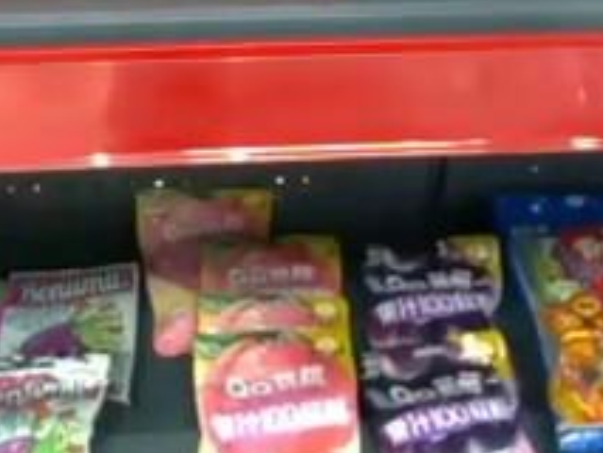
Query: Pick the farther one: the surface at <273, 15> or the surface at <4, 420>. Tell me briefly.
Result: It's the surface at <4, 420>.
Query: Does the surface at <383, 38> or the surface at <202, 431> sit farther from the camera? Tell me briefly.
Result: It would be the surface at <202, 431>.
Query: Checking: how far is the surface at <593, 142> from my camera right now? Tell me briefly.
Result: Looks like 326 millimetres.
